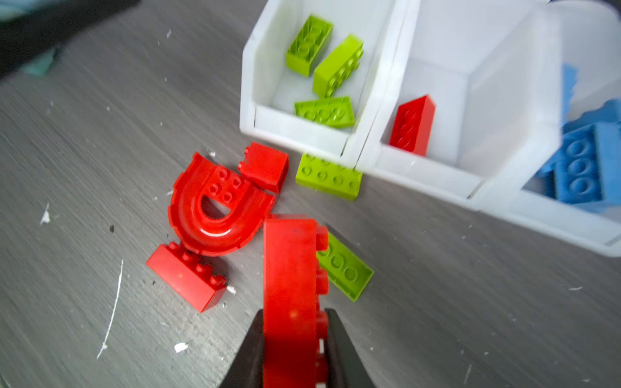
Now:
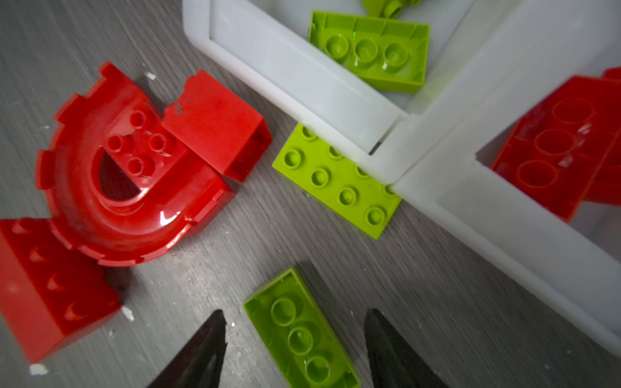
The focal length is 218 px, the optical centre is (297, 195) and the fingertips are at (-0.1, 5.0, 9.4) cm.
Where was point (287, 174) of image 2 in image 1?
[304, 178]
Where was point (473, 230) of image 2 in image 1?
[394, 174]
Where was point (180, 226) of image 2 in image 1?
[257, 221]
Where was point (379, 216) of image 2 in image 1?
[354, 183]
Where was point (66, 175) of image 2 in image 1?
[184, 215]
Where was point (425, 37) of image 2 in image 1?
[348, 101]
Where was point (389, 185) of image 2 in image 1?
[354, 168]
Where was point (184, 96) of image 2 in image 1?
[247, 156]
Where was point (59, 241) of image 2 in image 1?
[190, 250]
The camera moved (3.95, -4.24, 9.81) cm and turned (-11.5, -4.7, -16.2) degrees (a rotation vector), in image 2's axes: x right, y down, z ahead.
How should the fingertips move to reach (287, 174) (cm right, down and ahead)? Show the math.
Same point in image 1: (304, 178)
Lens distortion: small
With the camera's turn undone = (304, 178) rotated by (11.5, 4.7, 16.2) degrees = (333, 138)
Parallax in x = 333 − 287 = 46 px
Pixels from centre = 333 − 297 = 36 px
Depth = (focal length × move right − pixels from centre × move ahead) / parallax = (218 × 3.95 − 36 × 9.81) / 46 = (861.1 − 353.16) / 46 = 507.94 / 46 = 11.0 cm
Right of the camera = (x − centre x) × depth / focal length = (287 − 297) × 11.0 / 218 = -0.5 cm
Down from the camera = (y − centre y) × depth / focal length = (174 − 195) × 11.0 / 218 = -1.1 cm
From the fingertips = (right, down, depth) − fingertips = (-0.5, -1.1, 11.0) − (-0.1, 5.0, 9.4) = (-0.4, -6.1, 1.6) cm
Would the fingertips close on that exact spot? no
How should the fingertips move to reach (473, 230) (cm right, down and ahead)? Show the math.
Same point in image 1: (394, 174)
Lens distortion: small, but non-square pixels can throw off triangulation
Estimated depth ≈ 9.1 cm
Right of the camera = (x − centre x) × depth / focal length = (473 − 297) × 9.1 / 218 = 7.3 cm
Down from the camera = (y − centre y) × depth / focal length = (230 − 195) × 9.1 / 218 = 1.5 cm
From the fingertips = (right, down, depth) − fingertips = (7.3, 1.5, 9.1) − (-0.1, 5.0, 9.4) = (7.4, -3.5, -0.3) cm
Would the fingertips close on that exact spot? no
